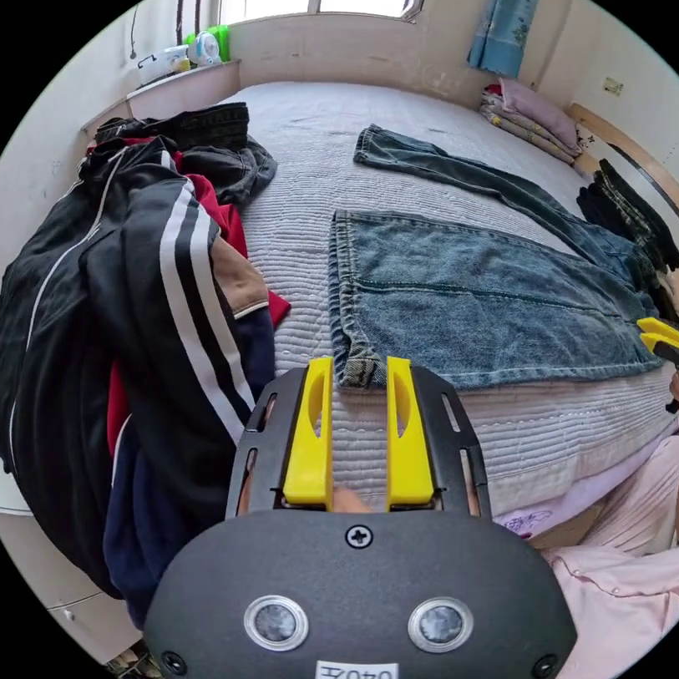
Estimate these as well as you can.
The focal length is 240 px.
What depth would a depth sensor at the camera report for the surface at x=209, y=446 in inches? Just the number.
5.4
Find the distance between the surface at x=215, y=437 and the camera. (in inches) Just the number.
5.5
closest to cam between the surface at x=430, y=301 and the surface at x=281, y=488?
surface at x=281, y=488
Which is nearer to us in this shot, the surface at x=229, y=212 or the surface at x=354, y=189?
surface at x=229, y=212
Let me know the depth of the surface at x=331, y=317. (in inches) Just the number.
9.4
